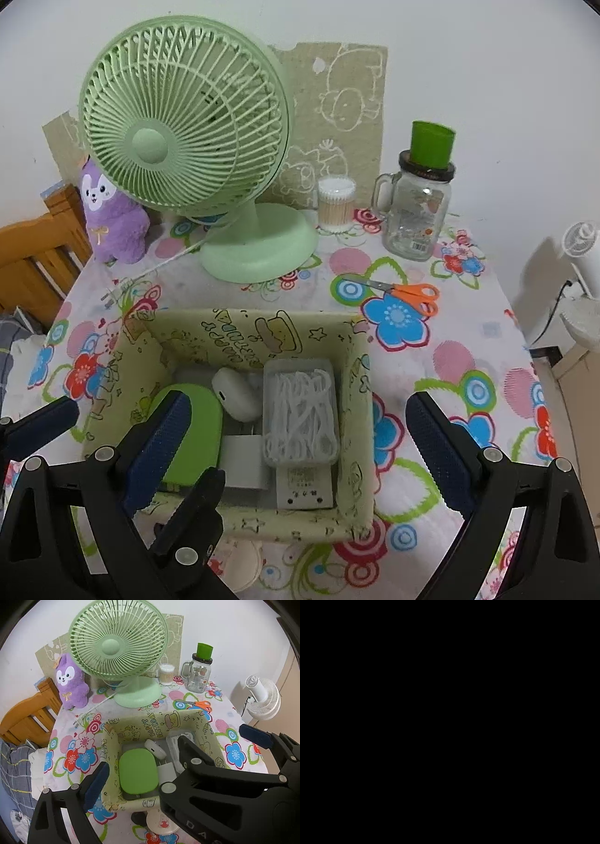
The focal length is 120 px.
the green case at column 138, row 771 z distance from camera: 0.208 meters
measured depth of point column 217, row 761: 0.168 meters
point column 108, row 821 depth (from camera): 0.183 meters
